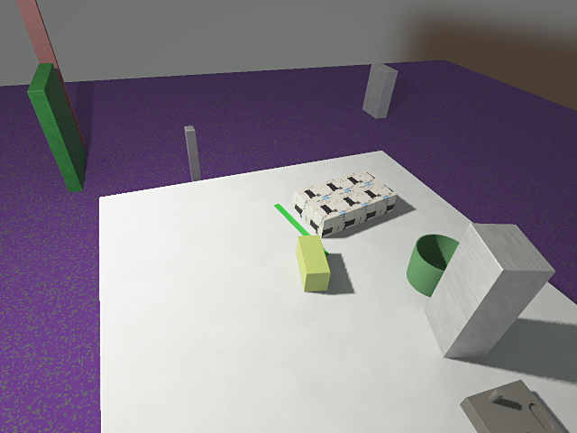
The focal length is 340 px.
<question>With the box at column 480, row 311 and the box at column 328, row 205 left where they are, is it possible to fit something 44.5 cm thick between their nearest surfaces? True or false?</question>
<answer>False.</answer>
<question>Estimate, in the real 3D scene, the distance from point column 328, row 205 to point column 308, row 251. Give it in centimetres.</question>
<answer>16.4 cm.</answer>
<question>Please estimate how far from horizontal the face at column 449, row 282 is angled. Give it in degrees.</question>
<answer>90 degrees.</answer>
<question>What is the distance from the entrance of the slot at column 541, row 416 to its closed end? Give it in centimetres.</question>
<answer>0.4 cm.</answer>
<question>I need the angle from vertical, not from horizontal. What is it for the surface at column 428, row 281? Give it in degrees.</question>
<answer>3 degrees.</answer>
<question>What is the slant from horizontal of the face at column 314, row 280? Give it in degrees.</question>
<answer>90 degrees.</answer>
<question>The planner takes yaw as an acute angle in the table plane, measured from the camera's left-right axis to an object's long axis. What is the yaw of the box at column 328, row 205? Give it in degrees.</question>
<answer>31 degrees.</answer>
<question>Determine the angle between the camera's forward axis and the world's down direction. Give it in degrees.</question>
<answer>51 degrees.</answer>
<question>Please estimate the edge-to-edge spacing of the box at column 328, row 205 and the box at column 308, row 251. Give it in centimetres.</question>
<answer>4.8 cm.</answer>
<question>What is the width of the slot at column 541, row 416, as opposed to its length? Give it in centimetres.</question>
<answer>1.7 cm.</answer>
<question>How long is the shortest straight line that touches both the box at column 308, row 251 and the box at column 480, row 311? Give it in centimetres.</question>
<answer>18.7 cm.</answer>
